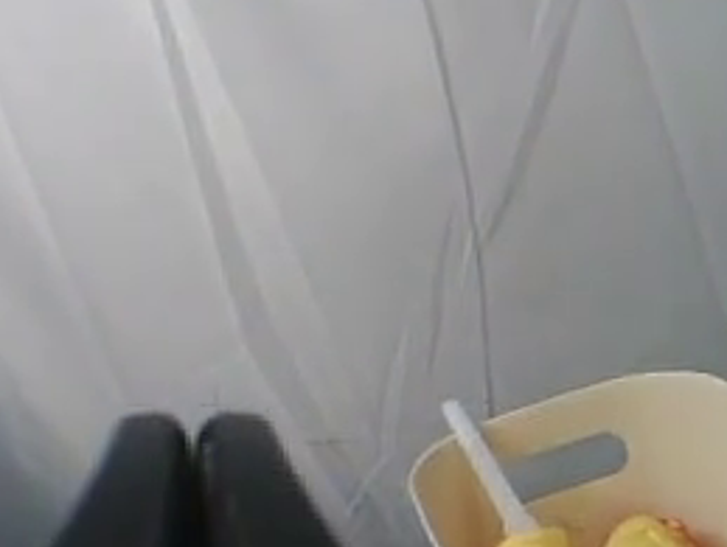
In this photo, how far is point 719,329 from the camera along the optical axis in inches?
38.82

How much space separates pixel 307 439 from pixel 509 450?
210 millimetres

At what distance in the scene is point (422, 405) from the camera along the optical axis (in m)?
0.97

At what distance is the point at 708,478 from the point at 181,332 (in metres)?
0.35

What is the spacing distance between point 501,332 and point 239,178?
206 millimetres

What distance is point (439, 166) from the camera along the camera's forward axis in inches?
36.05

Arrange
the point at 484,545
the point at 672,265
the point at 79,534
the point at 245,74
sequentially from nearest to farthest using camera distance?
the point at 79,534
the point at 484,545
the point at 245,74
the point at 672,265

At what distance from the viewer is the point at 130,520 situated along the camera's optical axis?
9.5 centimetres

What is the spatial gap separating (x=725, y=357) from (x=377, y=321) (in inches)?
9.42

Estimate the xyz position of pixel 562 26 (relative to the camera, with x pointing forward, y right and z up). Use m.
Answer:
(0.899, 0.127, 0.159)

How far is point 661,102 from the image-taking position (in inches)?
36.43

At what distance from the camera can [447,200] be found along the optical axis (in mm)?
923

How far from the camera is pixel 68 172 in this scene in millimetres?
898

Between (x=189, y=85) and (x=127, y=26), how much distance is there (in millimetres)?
55

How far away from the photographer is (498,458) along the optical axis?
804mm

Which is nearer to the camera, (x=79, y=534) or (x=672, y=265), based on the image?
(x=79, y=534)

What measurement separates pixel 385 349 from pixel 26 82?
30.1 cm

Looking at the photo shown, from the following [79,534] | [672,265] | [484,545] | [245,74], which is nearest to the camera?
[79,534]

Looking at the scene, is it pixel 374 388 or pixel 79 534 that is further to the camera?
pixel 374 388

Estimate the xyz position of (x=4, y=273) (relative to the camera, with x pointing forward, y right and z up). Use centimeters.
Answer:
(92.4, -24.4, -0.1)

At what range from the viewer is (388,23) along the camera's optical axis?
0.88 meters

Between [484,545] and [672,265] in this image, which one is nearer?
[484,545]

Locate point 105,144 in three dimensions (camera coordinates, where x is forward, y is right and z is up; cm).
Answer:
(89.2, -16.9, 8.4)
